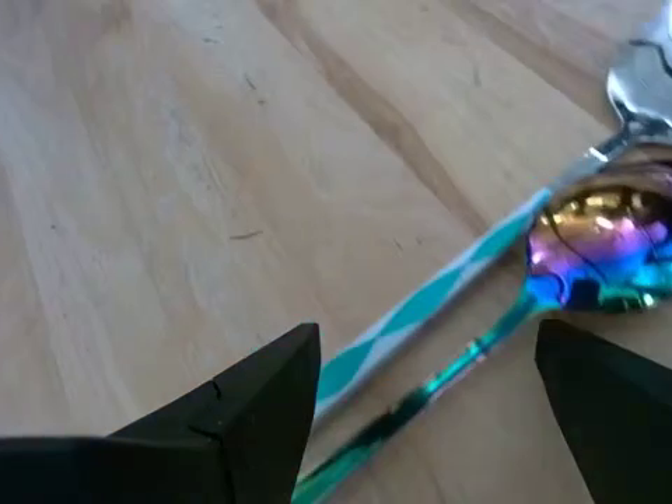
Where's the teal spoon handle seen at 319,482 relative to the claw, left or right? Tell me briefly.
Left, no doubt.
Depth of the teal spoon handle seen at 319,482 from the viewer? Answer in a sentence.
I'd say 11.2 centimetres.
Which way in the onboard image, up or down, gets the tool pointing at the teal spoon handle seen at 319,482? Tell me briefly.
Needs to go down.
